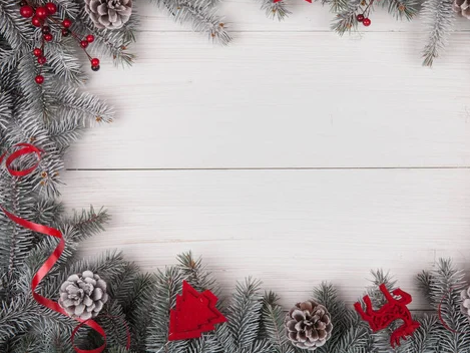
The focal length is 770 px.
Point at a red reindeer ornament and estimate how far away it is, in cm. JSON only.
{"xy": [390, 314], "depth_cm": 76.4}
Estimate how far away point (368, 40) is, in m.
0.820
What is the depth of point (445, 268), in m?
0.802
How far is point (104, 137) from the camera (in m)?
0.814
